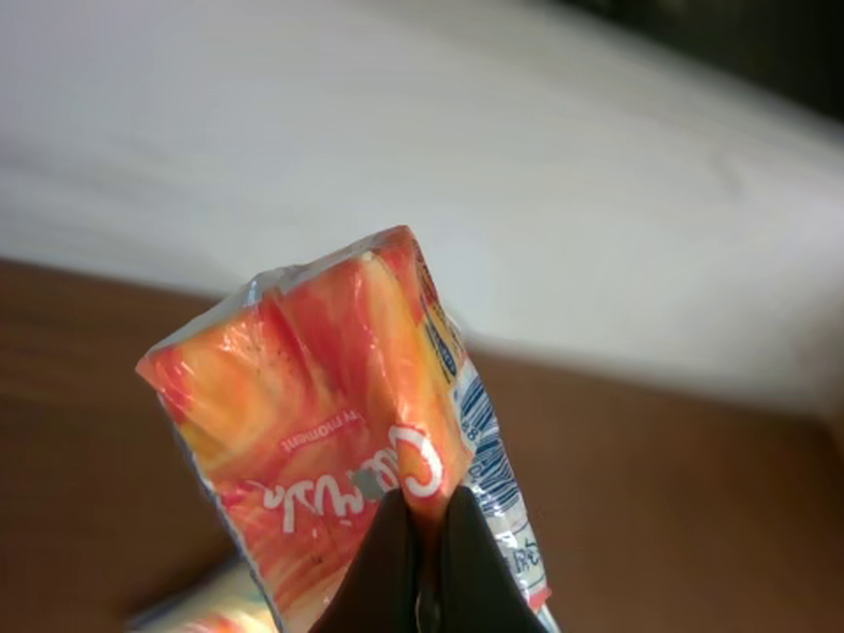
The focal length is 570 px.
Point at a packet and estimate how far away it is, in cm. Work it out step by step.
Position in the image: (317, 384)
Endpoints: (232, 528), (490, 408)
Size in the image = √((490 - 232)² + (528 - 408)²) = 285 px
Real size ≈ 5.3 cm
Distance from the camera = focal length × real size / size in the image = 570 × 5.3 / 285 = 10.6 cm
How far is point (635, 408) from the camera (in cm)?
80.6
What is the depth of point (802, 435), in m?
0.93
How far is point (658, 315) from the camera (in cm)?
78.1
